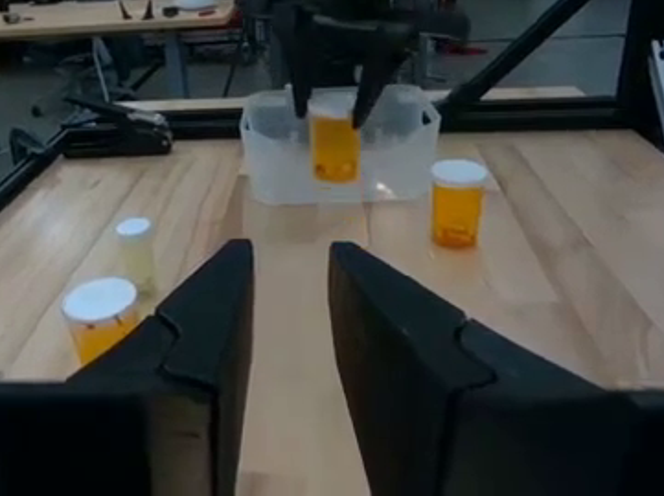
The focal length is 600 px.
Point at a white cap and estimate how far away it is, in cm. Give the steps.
Location: (457, 173)
Edge pixels: (431, 174), (488, 174)
Apparent span = 488 - 431 = 57 px
Physical span ~ 4.6 cm
Distance = focal length * physical span / apparent span = 600 * 4.6 / 57 = 48.4 cm
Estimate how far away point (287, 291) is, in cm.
46.6
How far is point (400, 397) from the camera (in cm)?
7.2
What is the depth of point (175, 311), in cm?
7.6
